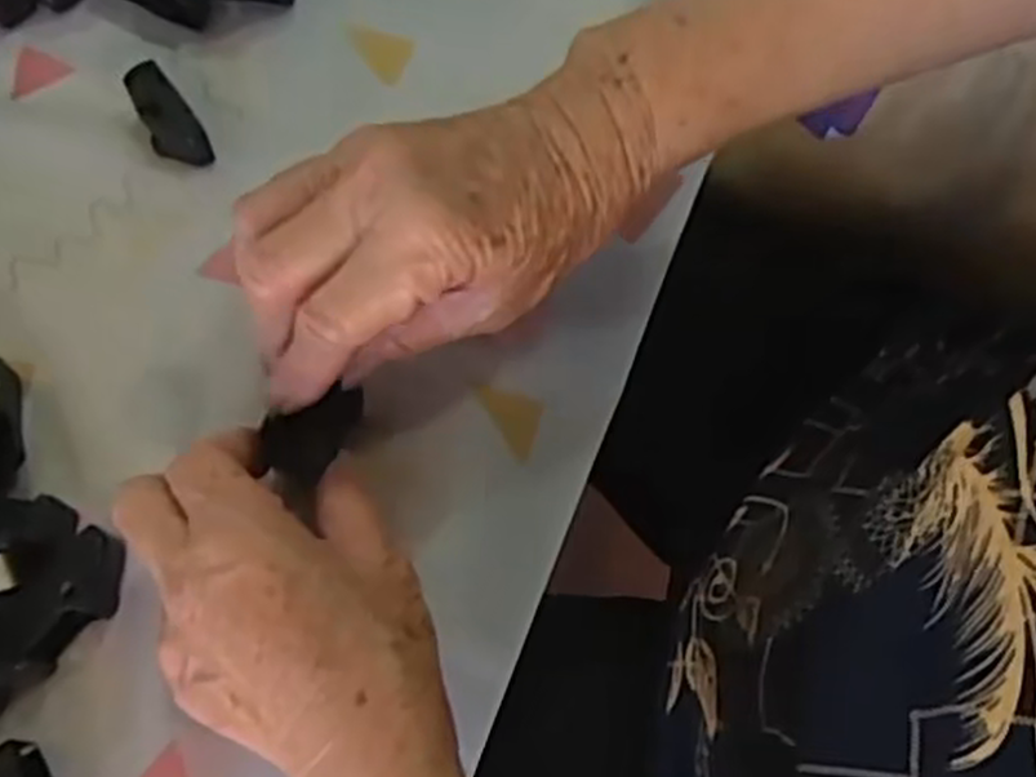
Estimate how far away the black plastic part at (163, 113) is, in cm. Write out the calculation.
Edges: (143, 61), (196, 167)
Physical span ≈ 4.7 cm
Span in the image = √((196 - 143)² + (167 - 61)²) = 119 px
Focal length ≈ 1000 px
Depth = focal length × physical span / span in the image = 1000 × 4.7 / 119 = 39.5 cm
